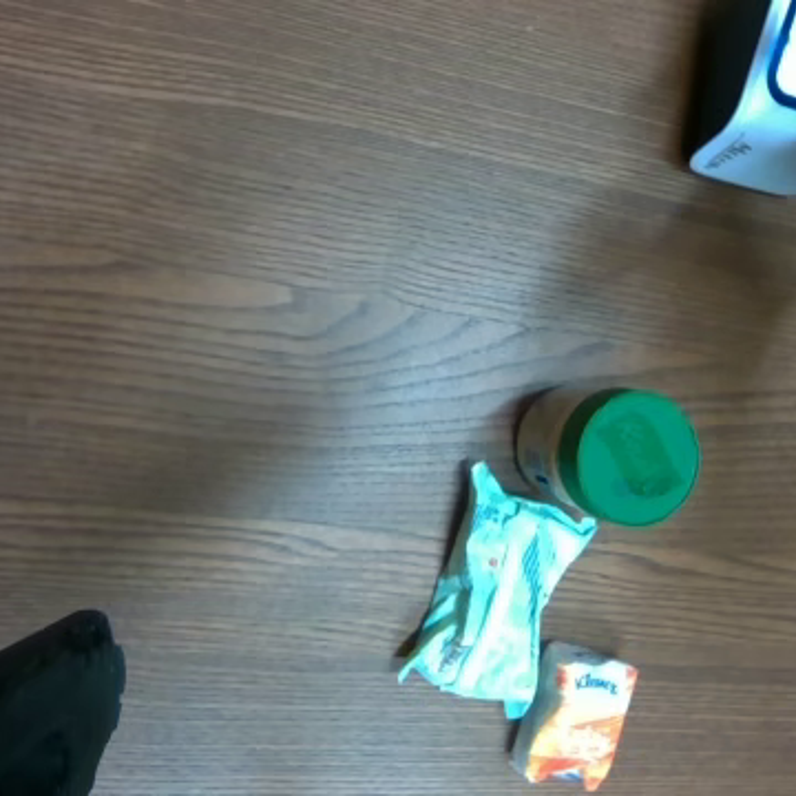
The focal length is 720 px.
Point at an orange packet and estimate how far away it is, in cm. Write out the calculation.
Location: (569, 732)
Opposite edges: (532, 707), (619, 732)
Size in pixels = √((619 − 532)² + (732 − 707)²) = 91 px
Real size ≈ 5.2 cm
Distance = focal length × real size ÷ size in pixels = 720 × 5.2 ÷ 91 = 41.1 cm
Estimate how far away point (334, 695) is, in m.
0.388
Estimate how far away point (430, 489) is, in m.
0.399
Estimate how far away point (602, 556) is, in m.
0.430
